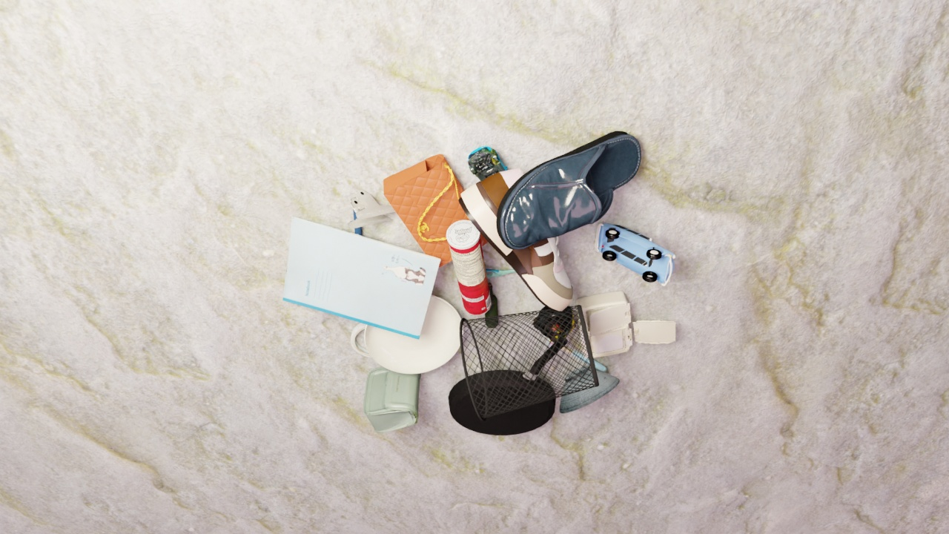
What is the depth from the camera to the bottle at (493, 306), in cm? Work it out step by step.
Opposite edges: (491, 283), (491, 328)
Actual span across the line of sight ≈ 8.2 cm
Span in pixels = 328 - 283 = 45 px
Focal length ≈ 680 px
Depth = focal length · actual span / span in pixels = 680 · 8.2 / 45 = 123.9 cm
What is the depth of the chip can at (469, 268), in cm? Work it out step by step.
Opposite edges: (459, 220), (482, 315)
Actual span across the line of sight ≈ 16.1 cm
Span in pixels = √((482 - 459)² + (315 - 220)²) = 98 px
Depth = focal length · actual span / span in pixels = 680 · 16.1 / 98 = 111.7 cm
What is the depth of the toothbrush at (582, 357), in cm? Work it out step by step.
Opposite edges: (563, 346), (607, 372)
Actual span across the line of sight ≈ 10.1 cm
Span in pixels = √((607 - 563)² + (372 - 346)²) = 51 px
Depth = focal length · actual span / span in pixels = 680 · 10.1 / 51 = 134.7 cm
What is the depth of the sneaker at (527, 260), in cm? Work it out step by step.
Opposite edges: (488, 176), (559, 311)
Actual span across the line of sight ≈ 24.4 cm
Span in pixels = √((559 - 488)² + (311 - 176)²) = 153 px
Depth = focal length · actual span / span in pixels = 680 · 24.4 / 153 = 108.4 cm
